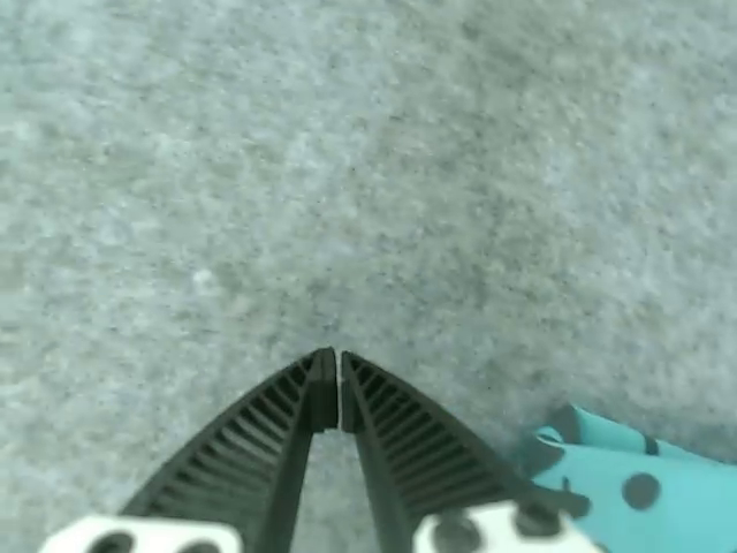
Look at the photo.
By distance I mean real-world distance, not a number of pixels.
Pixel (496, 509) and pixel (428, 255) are 7.9 centimeters apart.
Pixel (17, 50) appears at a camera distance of 12.4 centimeters.
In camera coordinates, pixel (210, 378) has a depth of 13.4 centimeters.
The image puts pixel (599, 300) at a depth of 15.6 centimeters.
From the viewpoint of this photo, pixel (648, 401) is 16.0 centimeters away.
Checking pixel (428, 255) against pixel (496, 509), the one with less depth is pixel (496, 509).
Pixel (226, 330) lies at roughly 13.4 centimeters from the camera.
